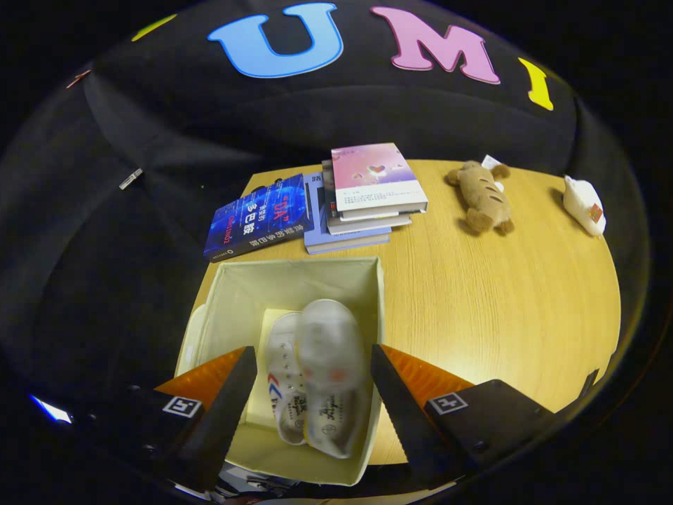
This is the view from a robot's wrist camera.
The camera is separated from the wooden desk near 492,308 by 31 centimetres.
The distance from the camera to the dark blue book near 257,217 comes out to 42 centimetres.
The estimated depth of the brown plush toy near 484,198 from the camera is 38 centimetres.
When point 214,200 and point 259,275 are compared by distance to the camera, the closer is point 259,275.
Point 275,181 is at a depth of 59 centimetres.
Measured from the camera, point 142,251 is 57 centimetres away.
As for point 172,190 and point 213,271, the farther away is point 172,190.
